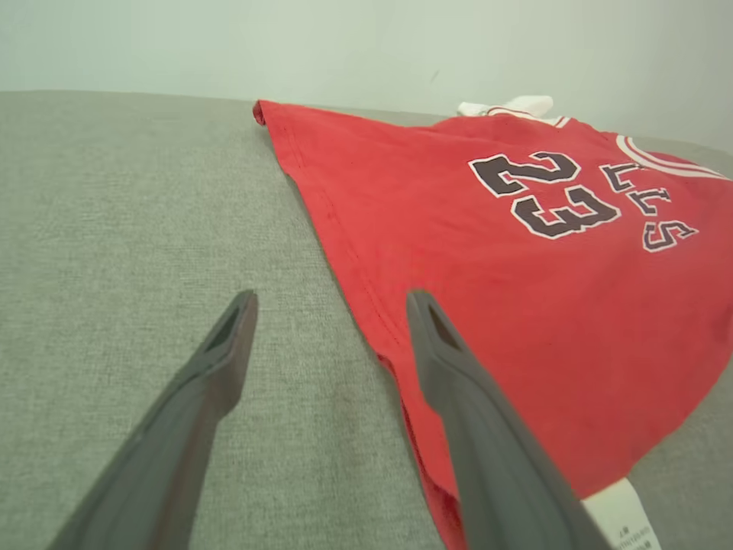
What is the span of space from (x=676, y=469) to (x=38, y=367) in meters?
0.292

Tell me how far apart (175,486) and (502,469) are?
0.184 feet

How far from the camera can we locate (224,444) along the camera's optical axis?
5.43 inches

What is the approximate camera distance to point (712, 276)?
26.6 cm

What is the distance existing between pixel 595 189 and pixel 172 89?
1.776 feet

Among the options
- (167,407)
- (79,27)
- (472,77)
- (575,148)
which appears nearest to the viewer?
(167,407)

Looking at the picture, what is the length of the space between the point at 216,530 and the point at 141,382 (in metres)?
0.066

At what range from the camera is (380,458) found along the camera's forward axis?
15.0cm

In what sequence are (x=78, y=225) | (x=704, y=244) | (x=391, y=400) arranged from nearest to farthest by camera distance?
(x=391, y=400) → (x=78, y=225) → (x=704, y=244)

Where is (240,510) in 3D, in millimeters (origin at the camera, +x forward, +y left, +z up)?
(126, 46, -86)

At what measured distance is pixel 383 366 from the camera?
0.175 m

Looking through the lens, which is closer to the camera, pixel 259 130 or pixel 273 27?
pixel 259 130

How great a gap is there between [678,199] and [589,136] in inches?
5.48

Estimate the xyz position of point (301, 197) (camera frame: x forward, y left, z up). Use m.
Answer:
(0.245, 0.043, 0.051)

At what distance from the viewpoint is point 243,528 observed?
0.124 metres

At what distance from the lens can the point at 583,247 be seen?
0.263 metres

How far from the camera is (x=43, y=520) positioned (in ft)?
0.355

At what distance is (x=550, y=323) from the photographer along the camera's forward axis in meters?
0.214

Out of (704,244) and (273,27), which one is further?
(273,27)

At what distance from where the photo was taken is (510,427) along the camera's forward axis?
6.9 cm

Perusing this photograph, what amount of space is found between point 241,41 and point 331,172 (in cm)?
36.6

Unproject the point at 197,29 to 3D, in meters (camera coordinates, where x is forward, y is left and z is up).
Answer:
(0.478, 0.225, 0.329)

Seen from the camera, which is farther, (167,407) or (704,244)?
(704,244)
